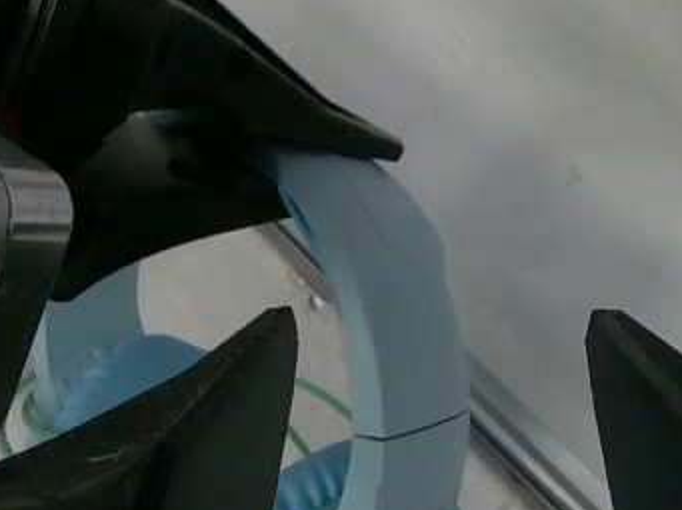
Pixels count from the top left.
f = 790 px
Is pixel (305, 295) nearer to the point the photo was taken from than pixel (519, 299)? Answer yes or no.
No.
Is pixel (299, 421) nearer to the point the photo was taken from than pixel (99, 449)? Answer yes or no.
No.
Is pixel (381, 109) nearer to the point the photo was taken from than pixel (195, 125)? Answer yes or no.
No.
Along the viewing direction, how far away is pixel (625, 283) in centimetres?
37.8 cm.
